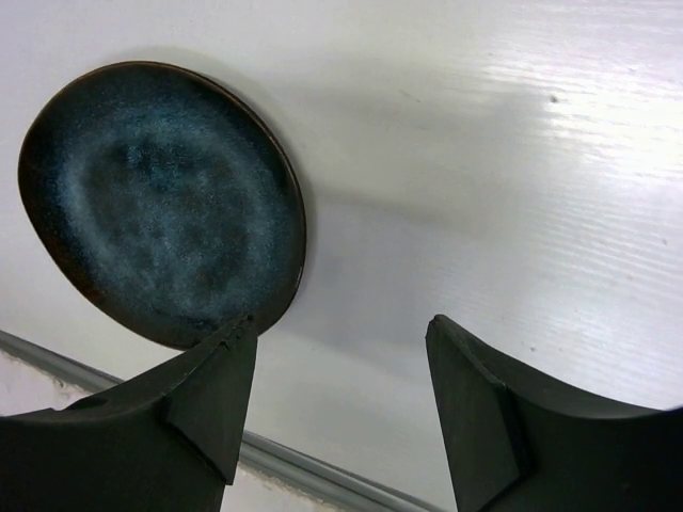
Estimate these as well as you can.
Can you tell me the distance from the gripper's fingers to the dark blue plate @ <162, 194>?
15.7 cm

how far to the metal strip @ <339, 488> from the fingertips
18.3 cm

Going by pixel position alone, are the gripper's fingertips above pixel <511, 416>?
yes

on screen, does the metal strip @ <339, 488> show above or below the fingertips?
below

